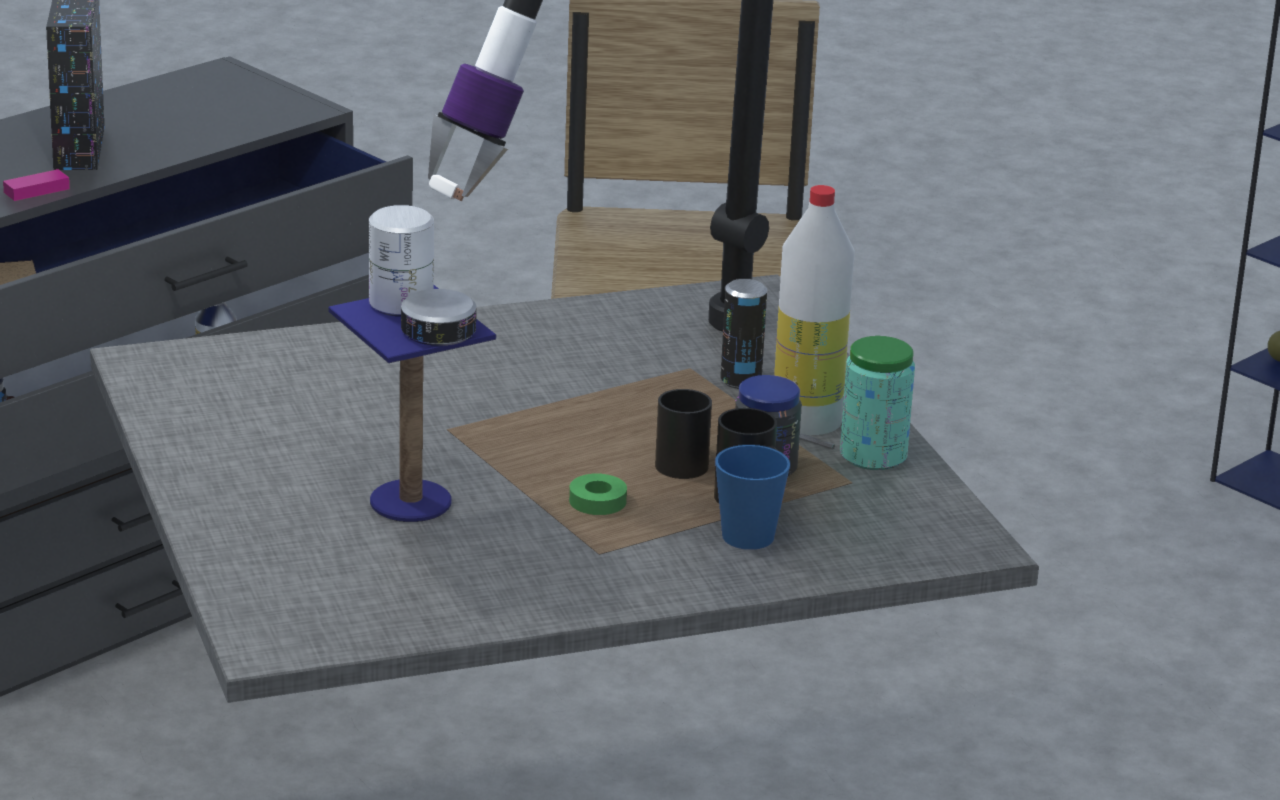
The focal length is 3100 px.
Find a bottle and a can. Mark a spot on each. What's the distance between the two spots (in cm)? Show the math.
Bottle: pixel (816, 312), depth ≈ 376.6 cm
Can: pixel (399, 256), depth ≈ 350.7 cm
Difference in the image plane ≈ 49.0 cm
Depth difference = 376.6 − 350.7 = 25.9 cm
Distance = √(difference in the image plane² + depth difference²) = √(49.0² + 25.9²) = 55.4 cm
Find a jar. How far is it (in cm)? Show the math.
Location: (877, 403)
Edge pixels: (872, 469), (882, 336)
Span in pixels = √((882 − 872)² + (469 − 336)²) = 133 px
Actual span ≈ 16.2 cm
Depth = focal length × actual span / span in pixels = 3100 × 16.2 / 133 = 377.6 cm
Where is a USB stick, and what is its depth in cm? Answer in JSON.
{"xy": [446, 187], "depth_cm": 358.5}
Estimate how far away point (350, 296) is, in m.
4.692
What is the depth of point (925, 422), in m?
5.704
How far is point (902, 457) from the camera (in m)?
3.769
